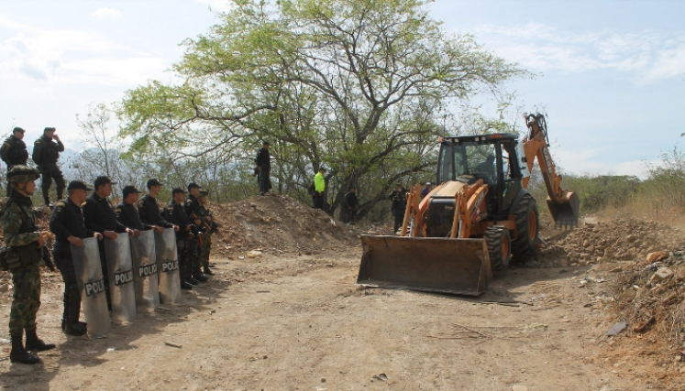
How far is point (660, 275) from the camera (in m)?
5.449
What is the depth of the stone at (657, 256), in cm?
644.7
